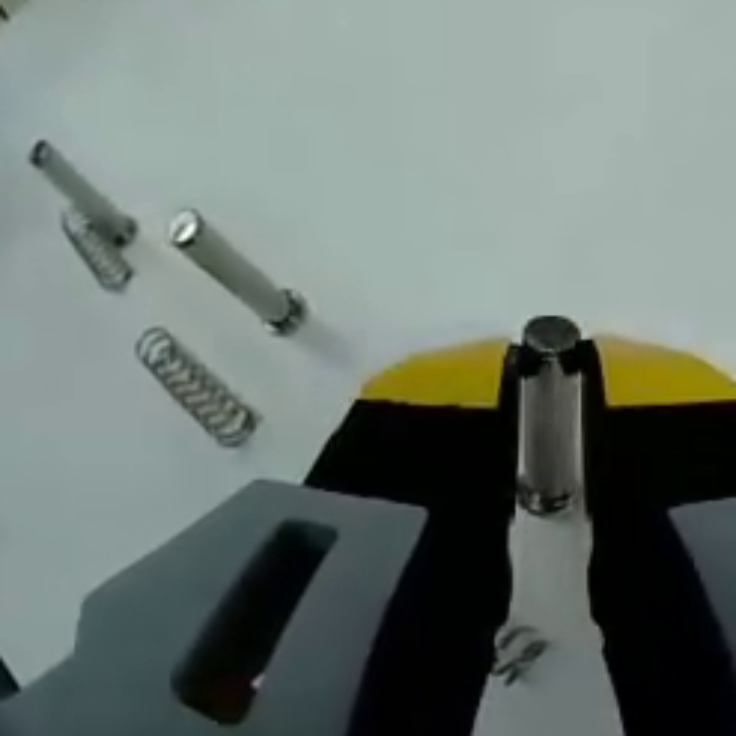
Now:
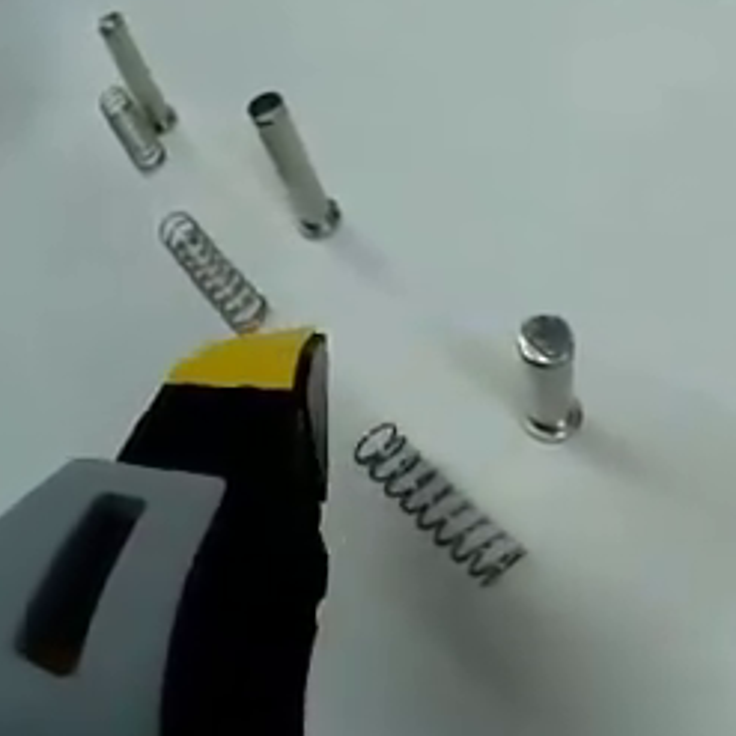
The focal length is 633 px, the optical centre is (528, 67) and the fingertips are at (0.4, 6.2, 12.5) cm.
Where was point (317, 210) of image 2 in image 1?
[277, 307]
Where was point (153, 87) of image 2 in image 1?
[105, 204]
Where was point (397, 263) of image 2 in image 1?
[371, 336]
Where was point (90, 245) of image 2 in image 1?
[77, 376]
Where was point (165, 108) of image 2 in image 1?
[124, 220]
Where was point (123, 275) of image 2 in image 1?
[112, 401]
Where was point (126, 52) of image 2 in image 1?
[67, 177]
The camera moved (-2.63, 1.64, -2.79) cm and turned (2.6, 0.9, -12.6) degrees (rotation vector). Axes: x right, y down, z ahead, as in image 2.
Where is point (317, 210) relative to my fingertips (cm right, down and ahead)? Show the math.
In image 1: (277, 307)
Lens distortion: too large to triangulate
Depth ≈ 20.3 cm
Right of the camera ≈ -7.2 cm
Down from the camera ≈ 4.8 cm
From the fingertips = (right, down, depth) - fingertips = (-7.2, 4.8, 20.3) - (0.4, 6.2, 12.5) = (-7.6, -1.4, 7.8) cm
Between the fingers? no
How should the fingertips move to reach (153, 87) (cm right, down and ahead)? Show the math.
In image 1: (105, 204)
Lens distortion: too large to triangulate
Depth ≈ 23.7 cm
Right of the camera ≈ -16.1 cm
Down from the camera ≈ 0.9 cm
From the fingertips = (right, down, depth) - fingertips = (-16.1, 0.9, 23.7) - (0.4, 6.2, 12.5) = (-16.5, -5.3, 11.2) cm
Between the fingers? no
